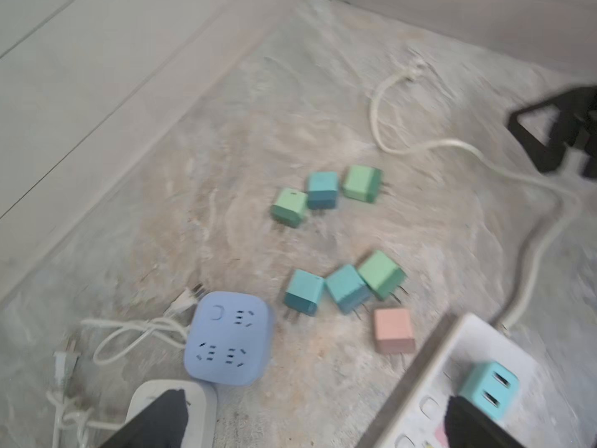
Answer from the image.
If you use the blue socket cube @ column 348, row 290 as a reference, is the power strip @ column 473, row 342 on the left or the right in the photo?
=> Right
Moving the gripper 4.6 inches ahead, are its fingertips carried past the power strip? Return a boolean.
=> False
